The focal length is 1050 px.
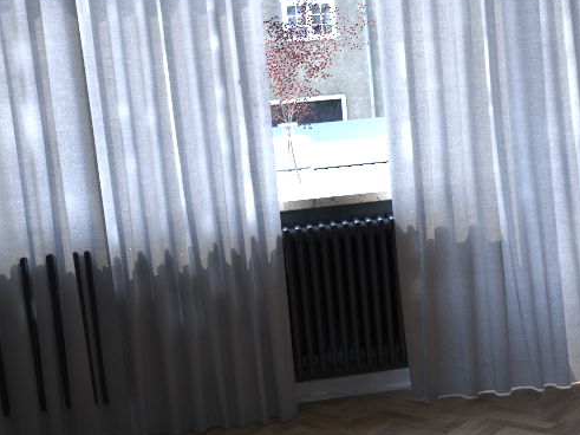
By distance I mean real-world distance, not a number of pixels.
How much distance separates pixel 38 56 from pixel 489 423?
211cm

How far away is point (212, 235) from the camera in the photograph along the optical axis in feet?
13.1

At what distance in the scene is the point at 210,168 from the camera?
12.9 feet

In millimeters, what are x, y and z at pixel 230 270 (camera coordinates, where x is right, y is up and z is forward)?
(-218, -197, 3981)

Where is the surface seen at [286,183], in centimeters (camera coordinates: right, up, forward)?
(-1, 13, 413)

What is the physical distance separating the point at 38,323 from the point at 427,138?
5.26ft

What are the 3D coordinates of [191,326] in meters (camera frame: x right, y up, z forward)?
(-0.36, -0.41, 4.01)

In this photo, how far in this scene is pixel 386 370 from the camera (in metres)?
4.32

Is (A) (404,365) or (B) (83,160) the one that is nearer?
(B) (83,160)

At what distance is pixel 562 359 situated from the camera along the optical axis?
13.4 feet

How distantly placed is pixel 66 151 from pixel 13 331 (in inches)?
27.3

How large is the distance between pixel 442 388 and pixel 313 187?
37.5 inches

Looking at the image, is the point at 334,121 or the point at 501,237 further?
the point at 334,121

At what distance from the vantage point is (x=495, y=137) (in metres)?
3.99

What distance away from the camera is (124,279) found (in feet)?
13.0

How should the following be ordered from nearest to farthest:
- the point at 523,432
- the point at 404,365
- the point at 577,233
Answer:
the point at 523,432 < the point at 577,233 < the point at 404,365

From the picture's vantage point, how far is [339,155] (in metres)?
4.37

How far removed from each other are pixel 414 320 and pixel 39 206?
4.86 feet

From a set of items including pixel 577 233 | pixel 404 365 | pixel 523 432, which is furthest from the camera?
pixel 404 365

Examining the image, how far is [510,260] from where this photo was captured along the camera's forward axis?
13.4 ft

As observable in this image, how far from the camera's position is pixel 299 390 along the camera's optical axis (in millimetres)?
4295

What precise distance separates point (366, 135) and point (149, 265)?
106 centimetres

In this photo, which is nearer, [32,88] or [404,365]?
[32,88]
